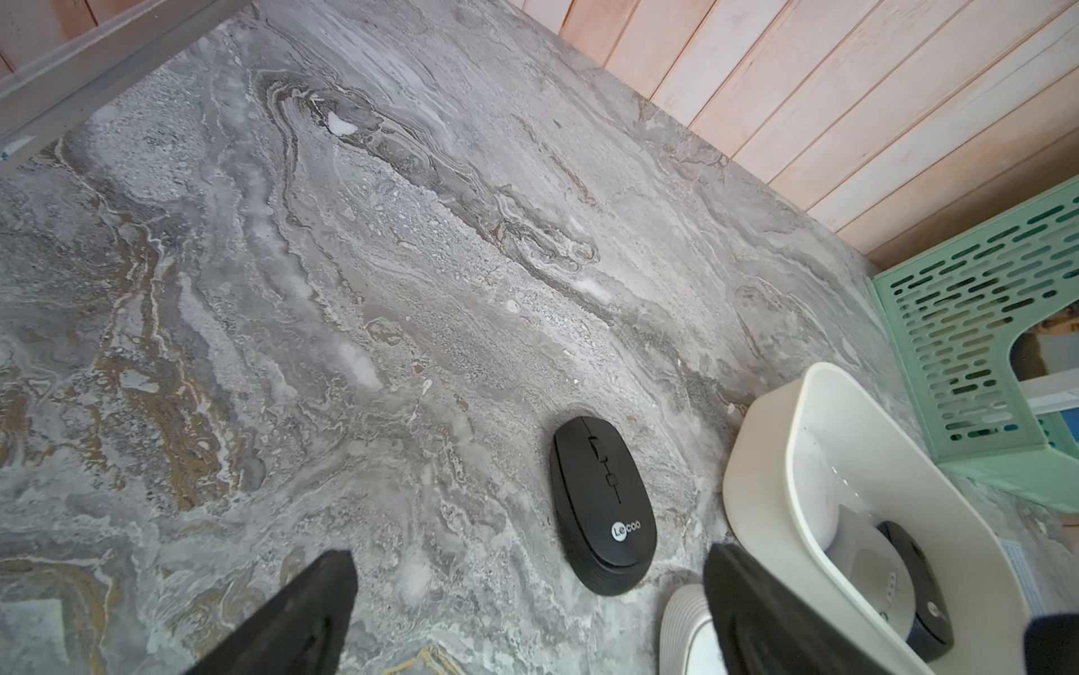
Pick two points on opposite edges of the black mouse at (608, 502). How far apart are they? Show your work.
True size ≈ 5.6 cm
Endpoints: (556, 517), (645, 492)
Apparent size = sqrt((645 - 556)^2 + (517 - 492)^2) = 92 px
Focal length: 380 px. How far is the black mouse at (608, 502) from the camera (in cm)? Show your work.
Depth = focal length * true size / apparent size = 380 * 5.6 / 92 = 23.1 cm
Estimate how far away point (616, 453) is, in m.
0.237
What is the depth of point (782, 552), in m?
0.238
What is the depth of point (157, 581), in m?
0.152
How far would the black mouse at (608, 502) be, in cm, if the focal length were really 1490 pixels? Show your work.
Depth = focal length * true size / apparent size = 1490 * 5.6 / 92 = 90.7 cm
